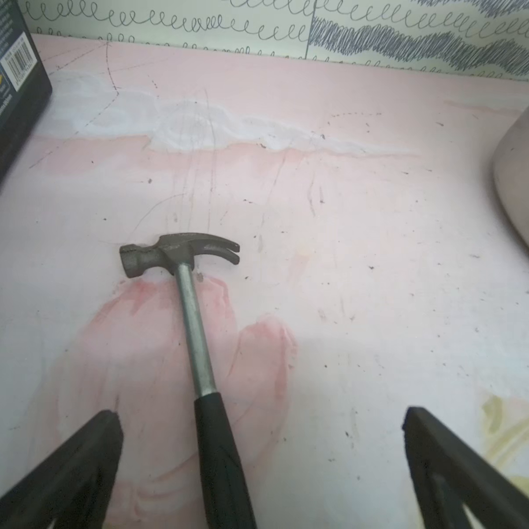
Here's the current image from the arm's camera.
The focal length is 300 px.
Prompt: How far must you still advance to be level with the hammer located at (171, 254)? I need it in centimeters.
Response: 8.5 centimeters

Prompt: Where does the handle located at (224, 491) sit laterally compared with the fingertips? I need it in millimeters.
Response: Left by 14 millimeters

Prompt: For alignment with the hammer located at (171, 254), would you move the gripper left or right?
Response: Left

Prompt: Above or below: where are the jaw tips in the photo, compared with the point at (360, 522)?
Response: Above

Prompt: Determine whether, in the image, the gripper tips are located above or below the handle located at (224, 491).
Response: Above

